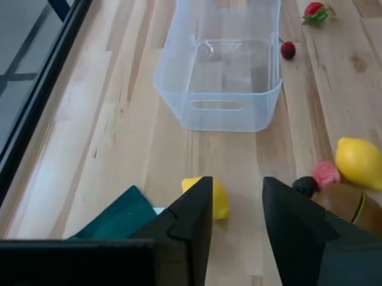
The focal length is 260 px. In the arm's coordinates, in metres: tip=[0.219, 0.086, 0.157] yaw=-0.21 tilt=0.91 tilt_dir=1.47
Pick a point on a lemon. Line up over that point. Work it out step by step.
Lemon: pixel (360, 162)
Spot straight below the gripper: (253, 255)
Offset right in the picture ≈ 0.114 m
Offset up in the picture ≈ 0.079 m
Picture right, in the arm's axes = (cos(yaw), sin(yaw)) = (cos(-0.21), sin(-0.21)) = (0.978, -0.208)
Picture up, in the arm's axes = (-sin(yaw), cos(yaw)) = (0.208, 0.978)
Move = offset right × picture right + offset up × picture up = 0.114 × (0.978, -0.208) + 0.079 × (0.208, 0.978) = (0.128, 0.054) m
Goal = tip + move = (0.219, 0.086) + (0.128, 0.054) = (0.347, 0.140) m
Length of the move = √(0.128² + 0.054²) = 0.139 m
Lined up before moving (within 0.02 m)? 0.139 ≥ 0.02, so no
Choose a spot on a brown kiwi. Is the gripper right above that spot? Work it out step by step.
Brown kiwi: pixel (353, 204)
Spot straight below the gripper: (253, 255)
Offset right in the picture ≈ 0.092 m
Offset up in the picture ≈ 0.034 m
Picture right, in the arm's axes = (cos(yaw), sin(yaw)) = (cos(-0.21), sin(-0.21)) = (0.978, -0.208)
Picture up, in the arm's axes = (-sin(yaw), cos(yaw)) = (0.208, 0.978)
Move = offset right × picture right + offset up × picture up = 0.092 × (0.978, -0.208) + 0.034 × (0.208, 0.978) = (0.097, 0.014) m
Goal = tip + move = (0.219, 0.086) + (0.097, 0.014) = (0.316, 0.100) m
Length of the move = √(0.097² + 0.014²) = 0.098 m
Lined up (within 0.02 m)? 0.098 ≥ 0.02, so no
